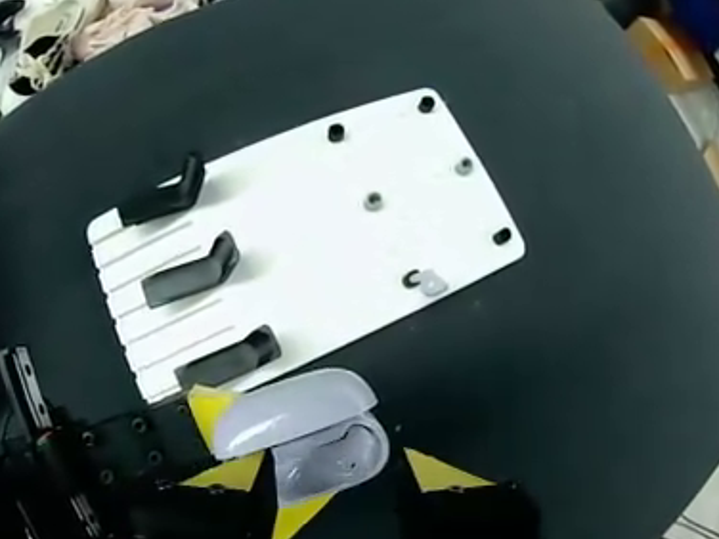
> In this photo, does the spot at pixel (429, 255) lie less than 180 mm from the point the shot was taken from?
no
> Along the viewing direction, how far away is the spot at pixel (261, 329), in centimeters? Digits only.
22.1
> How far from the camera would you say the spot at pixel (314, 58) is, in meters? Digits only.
0.317
